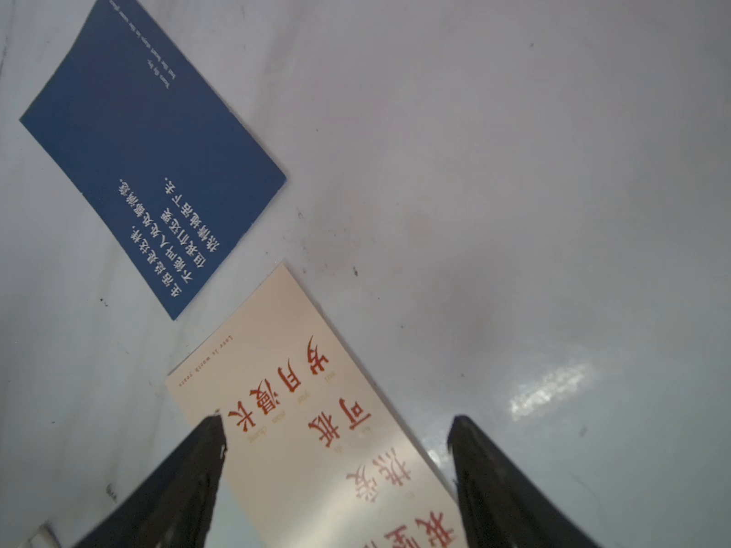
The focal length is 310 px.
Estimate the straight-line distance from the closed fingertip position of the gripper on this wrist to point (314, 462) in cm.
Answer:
5.8

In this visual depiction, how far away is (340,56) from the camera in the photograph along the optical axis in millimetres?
122

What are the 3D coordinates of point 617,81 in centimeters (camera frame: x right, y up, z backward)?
(8.0, 5.8, -10.6)

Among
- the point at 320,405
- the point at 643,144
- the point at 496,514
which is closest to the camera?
the point at 496,514

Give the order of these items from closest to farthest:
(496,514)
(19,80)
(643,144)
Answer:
(496,514)
(643,144)
(19,80)

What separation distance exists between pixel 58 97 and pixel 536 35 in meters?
0.24

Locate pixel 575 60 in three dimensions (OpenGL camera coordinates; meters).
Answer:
(0.069, 0.066, -0.107)

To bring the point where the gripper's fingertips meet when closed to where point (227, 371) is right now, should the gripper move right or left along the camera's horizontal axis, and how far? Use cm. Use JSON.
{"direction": "left", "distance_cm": 5.9}

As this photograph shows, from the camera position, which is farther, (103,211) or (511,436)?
(103,211)

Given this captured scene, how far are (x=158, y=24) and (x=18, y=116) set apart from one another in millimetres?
117

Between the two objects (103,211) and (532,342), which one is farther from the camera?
(103,211)

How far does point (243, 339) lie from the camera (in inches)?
5.65

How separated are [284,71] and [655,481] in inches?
7.72

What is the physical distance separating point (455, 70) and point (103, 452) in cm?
26.0

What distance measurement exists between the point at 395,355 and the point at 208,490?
7.6 cm

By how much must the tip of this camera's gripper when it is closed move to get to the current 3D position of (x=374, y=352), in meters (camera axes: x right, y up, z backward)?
(0.013, 0.017, -0.034)

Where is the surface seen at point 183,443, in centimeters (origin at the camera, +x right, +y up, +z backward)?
(-4.9, -4.2, -7.8)

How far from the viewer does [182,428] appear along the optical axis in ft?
0.51

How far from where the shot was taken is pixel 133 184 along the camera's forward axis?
0.15 m

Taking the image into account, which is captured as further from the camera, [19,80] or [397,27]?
[19,80]

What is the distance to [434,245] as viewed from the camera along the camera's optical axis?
0.12 metres

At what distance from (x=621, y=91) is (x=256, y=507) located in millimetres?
217

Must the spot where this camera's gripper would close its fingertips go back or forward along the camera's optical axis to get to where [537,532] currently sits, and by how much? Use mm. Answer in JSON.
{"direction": "back", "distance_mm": 34}

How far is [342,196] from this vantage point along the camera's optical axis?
0.13 metres

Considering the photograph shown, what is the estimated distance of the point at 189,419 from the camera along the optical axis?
0.15 m

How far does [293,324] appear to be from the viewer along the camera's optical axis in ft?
0.45

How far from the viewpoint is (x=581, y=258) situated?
0.11 metres
